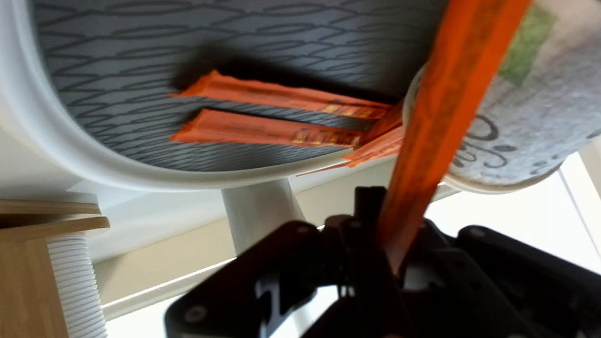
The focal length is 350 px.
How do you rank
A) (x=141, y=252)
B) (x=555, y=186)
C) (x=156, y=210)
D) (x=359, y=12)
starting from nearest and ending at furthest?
(x=359, y=12), (x=156, y=210), (x=141, y=252), (x=555, y=186)

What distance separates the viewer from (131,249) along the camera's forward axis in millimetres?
836

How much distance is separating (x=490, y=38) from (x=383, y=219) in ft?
0.207

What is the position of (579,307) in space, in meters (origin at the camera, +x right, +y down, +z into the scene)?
(0.074, 0.037, 0.093)

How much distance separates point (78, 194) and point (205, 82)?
23.2 centimetres

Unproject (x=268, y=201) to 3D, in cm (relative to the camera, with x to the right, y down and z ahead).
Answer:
(-3.3, 3.3, 36.2)

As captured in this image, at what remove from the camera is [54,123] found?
118 mm

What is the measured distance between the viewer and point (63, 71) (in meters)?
0.104

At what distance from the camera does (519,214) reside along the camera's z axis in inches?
40.00

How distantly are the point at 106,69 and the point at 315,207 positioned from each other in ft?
2.716

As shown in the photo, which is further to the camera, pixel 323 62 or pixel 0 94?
pixel 323 62

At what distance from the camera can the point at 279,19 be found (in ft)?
0.389

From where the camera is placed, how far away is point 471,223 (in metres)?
1.010

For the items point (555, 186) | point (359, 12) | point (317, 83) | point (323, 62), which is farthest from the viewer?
point (555, 186)

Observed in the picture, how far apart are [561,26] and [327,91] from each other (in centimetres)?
11.8

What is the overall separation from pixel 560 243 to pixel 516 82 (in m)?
1.147

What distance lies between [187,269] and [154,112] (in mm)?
837

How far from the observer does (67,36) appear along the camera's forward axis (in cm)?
9.2

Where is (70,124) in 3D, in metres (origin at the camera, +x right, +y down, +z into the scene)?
(-0.083, -0.016, 0.128)

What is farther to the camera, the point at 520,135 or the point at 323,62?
the point at 323,62

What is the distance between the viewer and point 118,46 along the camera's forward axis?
0.103 meters

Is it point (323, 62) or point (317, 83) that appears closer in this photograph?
point (323, 62)

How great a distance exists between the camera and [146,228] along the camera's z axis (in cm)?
62.6
